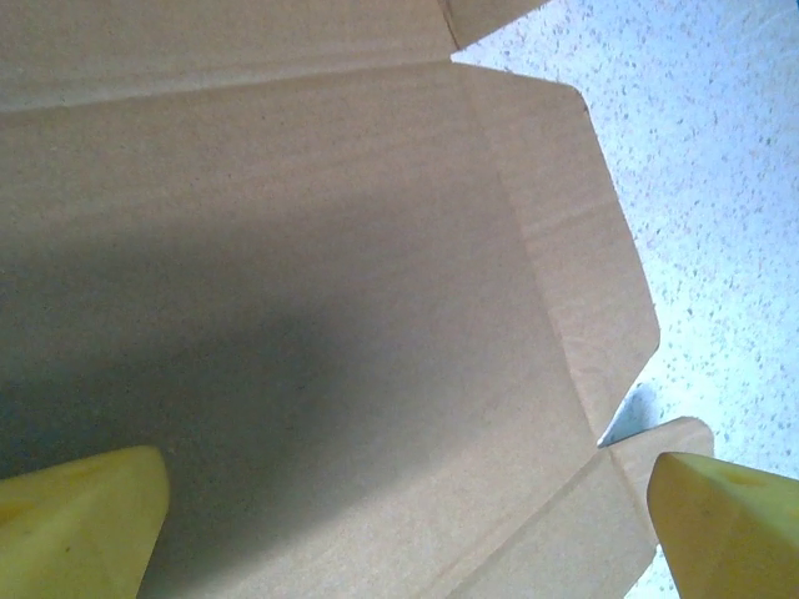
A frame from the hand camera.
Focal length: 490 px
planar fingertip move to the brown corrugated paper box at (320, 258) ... 1 inch to the left, 1 inch up
